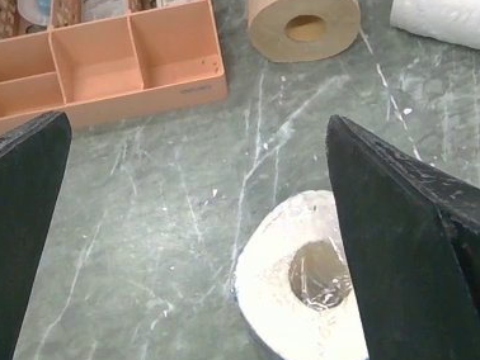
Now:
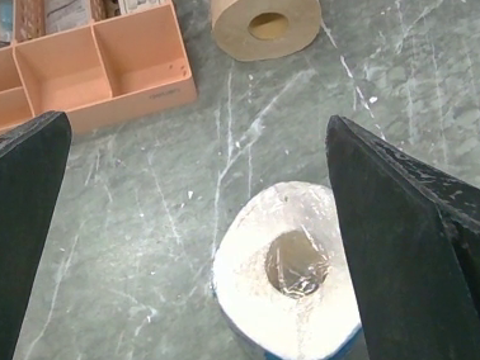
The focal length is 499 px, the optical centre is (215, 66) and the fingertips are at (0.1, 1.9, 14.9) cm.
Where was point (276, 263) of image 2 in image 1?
[299, 273]
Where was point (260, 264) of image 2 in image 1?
[284, 272]
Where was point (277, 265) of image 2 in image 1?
[301, 275]
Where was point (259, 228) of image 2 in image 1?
[285, 235]
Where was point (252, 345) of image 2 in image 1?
[269, 352]
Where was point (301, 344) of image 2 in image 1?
[321, 357]
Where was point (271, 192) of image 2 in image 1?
[299, 199]
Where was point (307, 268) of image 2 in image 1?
[332, 280]
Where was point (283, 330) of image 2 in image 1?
[304, 341]
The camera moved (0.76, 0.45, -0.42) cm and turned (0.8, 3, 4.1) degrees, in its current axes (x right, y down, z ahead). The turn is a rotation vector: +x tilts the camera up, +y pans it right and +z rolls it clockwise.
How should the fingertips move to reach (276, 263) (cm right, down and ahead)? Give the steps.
Match in image 1: (299, 273)
Lens distortion: small, but the shift is too small to rely on once the turn is undone
Estimated depth ≈ 31.4 cm
Right of the camera = (x − centre x) × depth ÷ focal length = (276 − 215) × 31.4 ÷ 499 = 3.8 cm
Down from the camera = (y − centre y) × depth ÷ focal length = (263 − 66) × 31.4 ÷ 499 = 12.4 cm
From the fingertips = (right, down, depth) − fingertips = (3.8, 12.4, 31.4) − (0.1, 1.9, 14.9) = (3.7, 10.5, 16.5) cm
Would the fingertips close on that exact spot? no
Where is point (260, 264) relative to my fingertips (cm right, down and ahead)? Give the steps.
Match in image 1: (284, 272)
Lens distortion: small
With the camera's turn undone = (284, 272) rotated by (-0.8, -3, -4.1) degrees = (273, 274)
Disparity in x = 273 − 260 = 13 px
Pixels from centre = 273 − 215 = 58 px
Depth = (focal length × move right − pixels from centre × move ahead) ÷ disparity = (499 × 0.76 − 58 × (-0.42)) ÷ 13 = (379.24 − (-24.36)) ÷ 13 = 403.6 ÷ 13 = 31.0 cm
Right of the camera = (x − centre x) × depth ÷ focal length = (260 − 215) × 31.0 ÷ 499 = 2.8 cm
Down from the camera = (y − centre y) × depth ÷ focal length = (264 − 66) × 31.0 ÷ 499 = 12.3 cm
From the fingertips = (right, down, depth) − fingertips = (2.8, 12.3, 31.0) − (0.1, 1.9, 14.9) = (2.7, 10.4, 16.1) cm
Would the fingertips close on that exact spot? no
